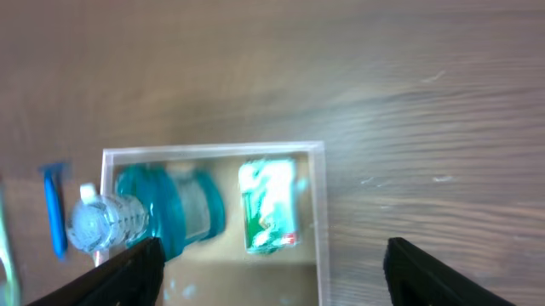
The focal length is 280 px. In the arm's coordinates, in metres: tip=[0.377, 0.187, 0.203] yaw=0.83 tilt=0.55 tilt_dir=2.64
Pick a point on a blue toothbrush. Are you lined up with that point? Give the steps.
Blue toothbrush: pixel (52, 170)
Going straight down, the gripper lands at: (298, 203)
Error right in the image ≈ -0.325 m
Error up in the image ≈ 0.036 m
Image right, in the arm's axes = (cos(yaw), sin(yaw)) = (cos(0.83), sin(0.83)) = (0.675, 0.738)
Image up, in the arm's axes = (-sin(yaw), cos(yaw)) = (-0.738, 0.675)
Move = error right × image right + error up × image up = -0.325 × (0.675, 0.738) + 0.036 × (-0.738, 0.675) = (-0.246, -0.216) m
New position = tip + move = (0.377, 0.187) + (-0.246, -0.216) = (0.131, -0.029) m
Distance to move = √((-0.246)² + (-0.216)²) = 0.327 m
Lined up (within 0.02 m)? 0.327 ≥ 0.02, so no
